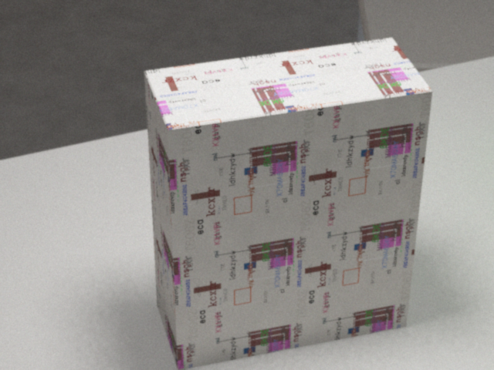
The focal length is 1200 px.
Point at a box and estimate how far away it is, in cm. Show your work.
Location: (285, 197)
Opposite edges: (152, 221), (422, 185)
Span in the image = sqrt((422 - 152)^2 + (221 - 185)^2) = 272 px
Physical span ≈ 17.0 cm
Depth = focal length * physical span / span in the image = 1200 * 17.0 / 272 = 75.0 cm
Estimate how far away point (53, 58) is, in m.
2.959
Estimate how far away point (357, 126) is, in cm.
69.0
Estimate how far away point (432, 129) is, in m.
0.994
